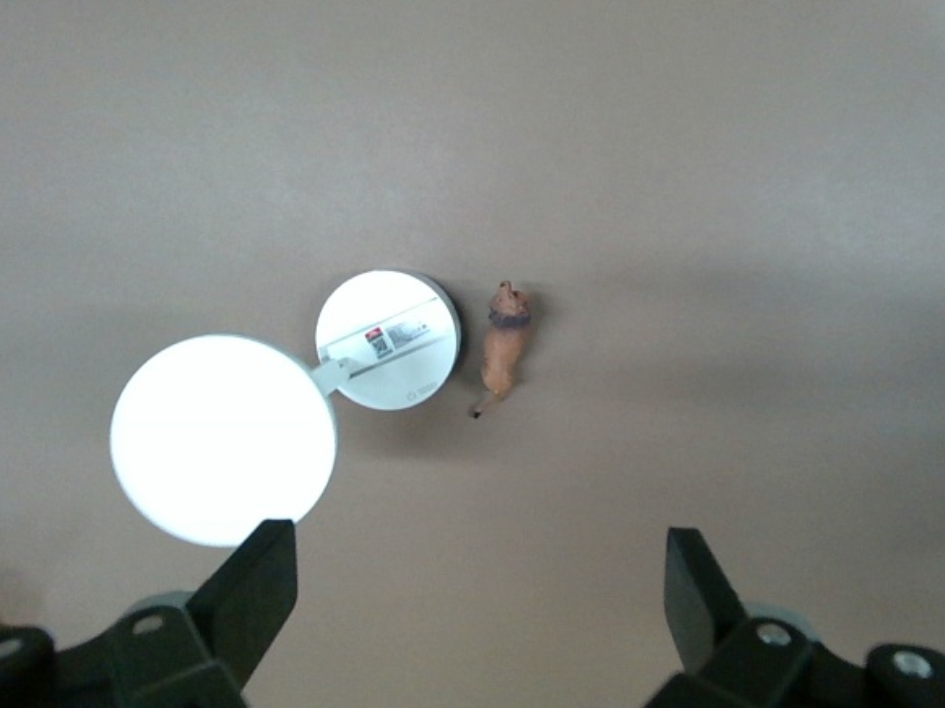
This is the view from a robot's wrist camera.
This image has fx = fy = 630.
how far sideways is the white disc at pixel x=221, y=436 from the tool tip Left: 15.2 centimeters
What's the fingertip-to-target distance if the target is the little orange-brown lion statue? 33.2 centimeters
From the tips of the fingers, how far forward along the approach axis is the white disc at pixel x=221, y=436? 17.3 centimeters
